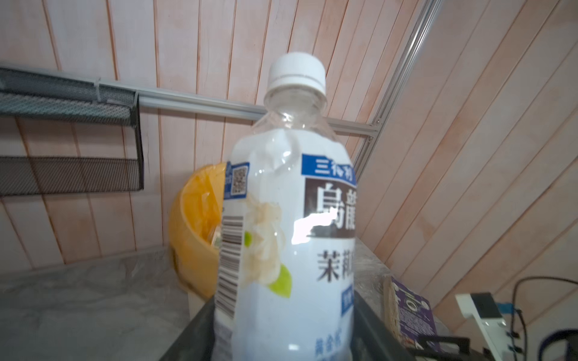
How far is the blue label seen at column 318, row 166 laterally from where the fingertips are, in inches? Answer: Looks like 0.5 in to the right.
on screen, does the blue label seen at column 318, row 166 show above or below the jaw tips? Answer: The blue label seen at column 318, row 166 appears above the jaw tips in the picture.
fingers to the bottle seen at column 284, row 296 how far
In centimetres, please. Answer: About 3.7 cm.
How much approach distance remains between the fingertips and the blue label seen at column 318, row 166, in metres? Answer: Approx. 0.006 m.
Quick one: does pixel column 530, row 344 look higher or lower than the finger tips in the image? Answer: Pixel column 530, row 344 is lower in the image.
